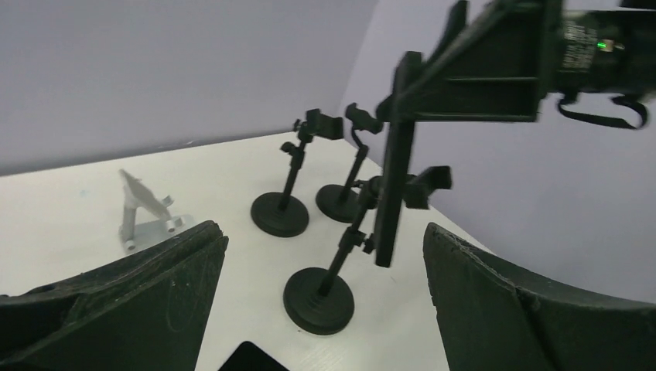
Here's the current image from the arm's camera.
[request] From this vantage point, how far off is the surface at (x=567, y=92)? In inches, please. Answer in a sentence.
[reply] From the viewpoint of this photo, the surface at (x=567, y=92) is 9.5 inches away.
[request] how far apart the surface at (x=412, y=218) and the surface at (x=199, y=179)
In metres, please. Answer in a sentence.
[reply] The segment joining the surface at (x=412, y=218) and the surface at (x=199, y=179) has a length of 0.474 metres.
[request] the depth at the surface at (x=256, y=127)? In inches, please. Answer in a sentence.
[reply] The surface at (x=256, y=127) is at a depth of 33.7 inches.
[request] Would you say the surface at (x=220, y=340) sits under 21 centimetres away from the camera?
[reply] No.
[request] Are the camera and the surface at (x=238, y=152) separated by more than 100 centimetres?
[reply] No.
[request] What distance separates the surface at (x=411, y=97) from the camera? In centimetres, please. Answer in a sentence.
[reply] The distance between the lens and the surface at (x=411, y=97) is 20.6 centimetres.
